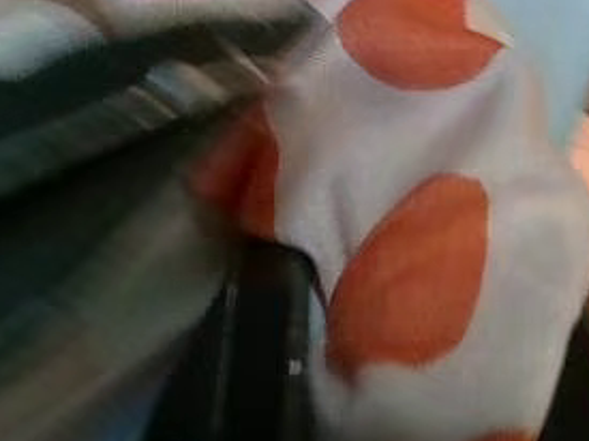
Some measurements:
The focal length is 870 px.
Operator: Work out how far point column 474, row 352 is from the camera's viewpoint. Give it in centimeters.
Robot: 7.0
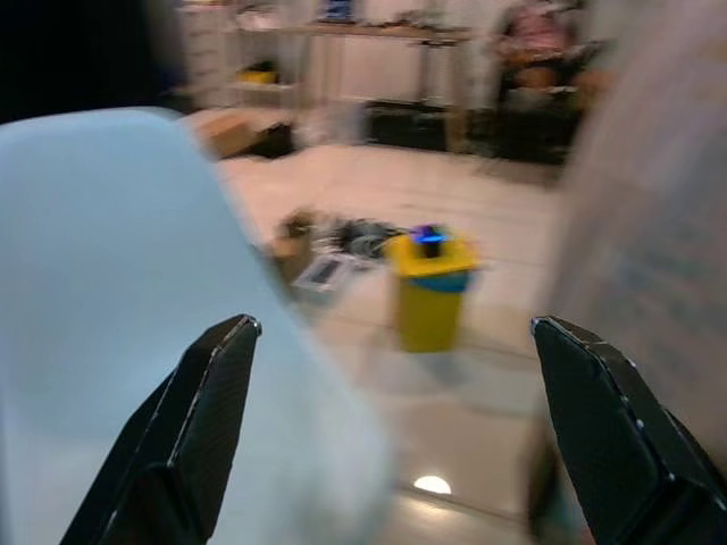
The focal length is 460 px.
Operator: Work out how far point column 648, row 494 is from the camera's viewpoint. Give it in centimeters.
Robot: 6.9
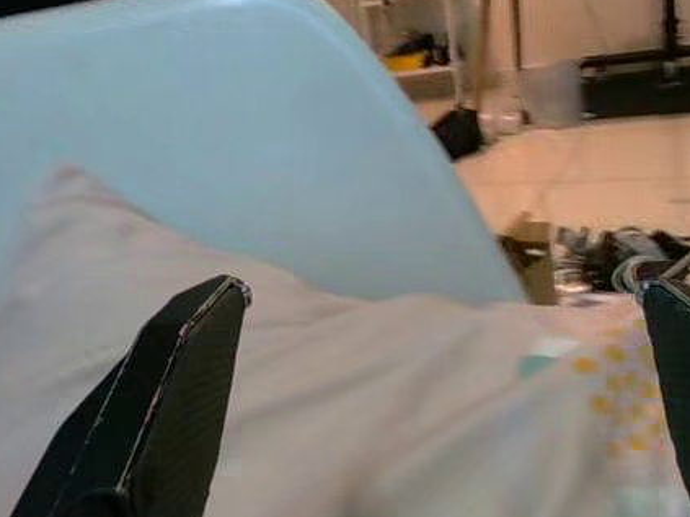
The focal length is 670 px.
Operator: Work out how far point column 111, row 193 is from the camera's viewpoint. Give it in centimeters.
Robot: 35.0
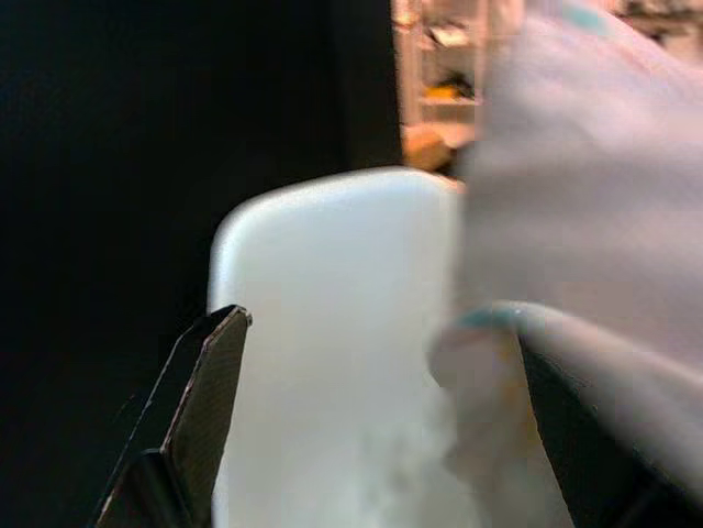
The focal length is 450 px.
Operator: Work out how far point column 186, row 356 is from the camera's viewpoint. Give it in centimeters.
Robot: 8.1
